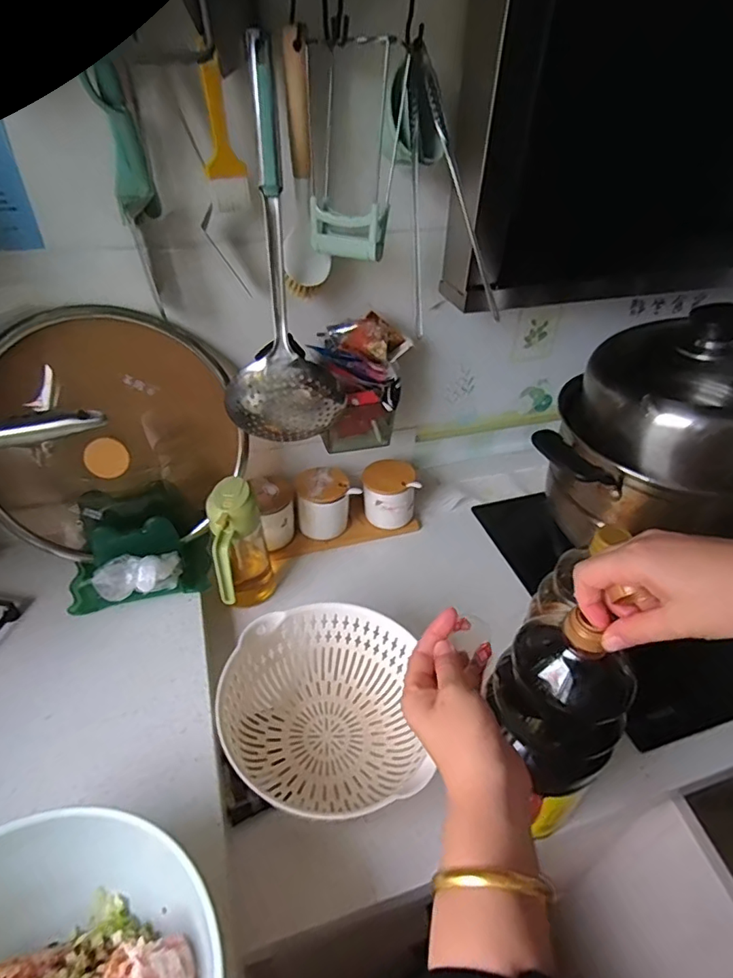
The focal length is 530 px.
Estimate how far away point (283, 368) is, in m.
0.558
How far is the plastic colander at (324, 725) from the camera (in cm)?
58.4
